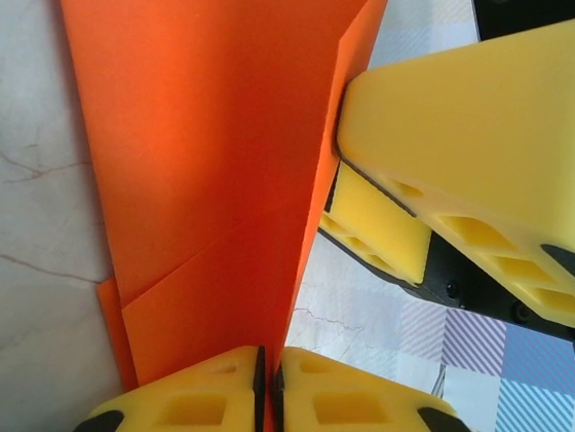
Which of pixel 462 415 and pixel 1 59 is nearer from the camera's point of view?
pixel 1 59

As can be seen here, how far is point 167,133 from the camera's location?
7.0cm

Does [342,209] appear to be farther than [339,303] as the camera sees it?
No

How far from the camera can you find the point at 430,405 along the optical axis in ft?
0.213

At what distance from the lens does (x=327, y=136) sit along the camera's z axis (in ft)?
0.244

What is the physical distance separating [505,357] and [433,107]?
0.652m

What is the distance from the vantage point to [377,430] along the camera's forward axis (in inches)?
2.31

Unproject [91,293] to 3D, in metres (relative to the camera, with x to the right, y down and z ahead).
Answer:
(-0.033, 0.013, 0.065)

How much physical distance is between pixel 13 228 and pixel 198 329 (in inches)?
1.62

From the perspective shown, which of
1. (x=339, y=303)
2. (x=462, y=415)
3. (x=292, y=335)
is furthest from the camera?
(x=462, y=415)

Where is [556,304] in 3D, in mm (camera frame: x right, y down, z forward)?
(53, 18, 82)

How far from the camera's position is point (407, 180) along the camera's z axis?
68mm

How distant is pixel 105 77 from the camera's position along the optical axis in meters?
0.061

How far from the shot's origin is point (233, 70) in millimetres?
74

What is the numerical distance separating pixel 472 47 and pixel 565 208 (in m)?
0.027

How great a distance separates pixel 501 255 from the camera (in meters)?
0.073

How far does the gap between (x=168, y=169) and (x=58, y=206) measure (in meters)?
0.020

